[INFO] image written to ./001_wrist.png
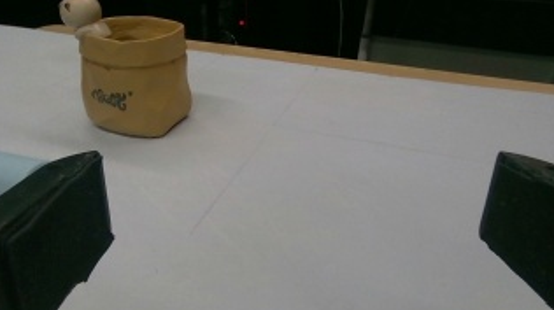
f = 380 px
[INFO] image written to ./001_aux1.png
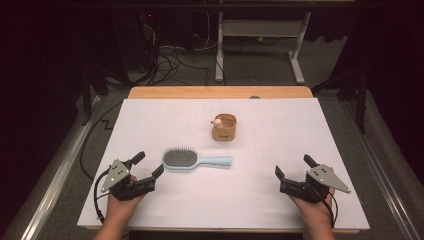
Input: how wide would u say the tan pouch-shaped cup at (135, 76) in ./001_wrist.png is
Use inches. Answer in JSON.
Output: {"result_in": 3.1}
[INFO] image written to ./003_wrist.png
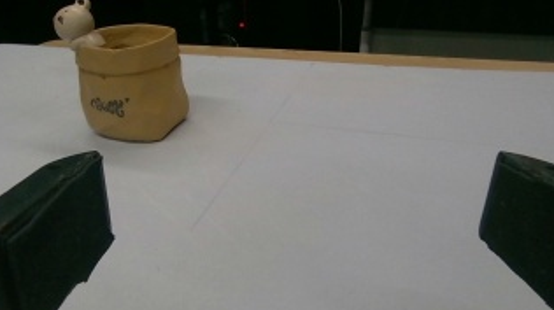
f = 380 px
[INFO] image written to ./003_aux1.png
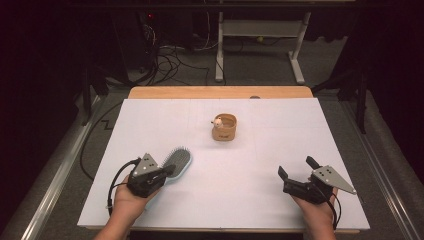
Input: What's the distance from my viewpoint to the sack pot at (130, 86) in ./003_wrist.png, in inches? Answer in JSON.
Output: {"result_in": 10.9}
